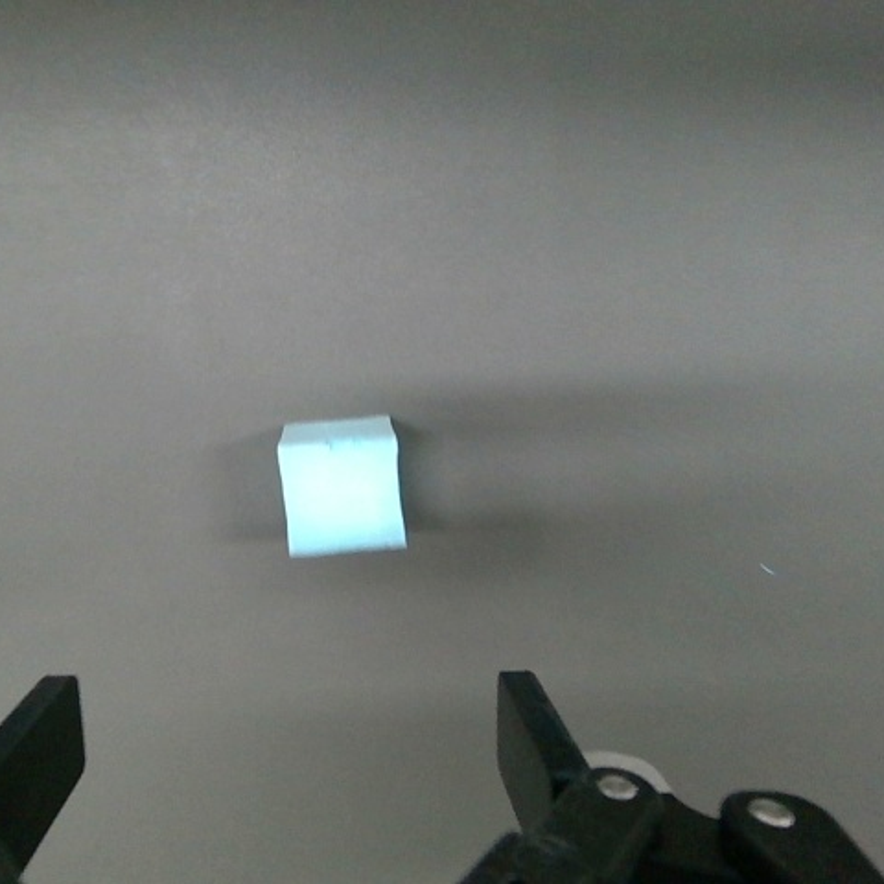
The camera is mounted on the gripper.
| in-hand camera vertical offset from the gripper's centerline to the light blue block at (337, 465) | Up: 3.8 centimeters |
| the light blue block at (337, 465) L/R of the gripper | Right |
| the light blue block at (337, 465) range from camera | 35.8 centimeters |
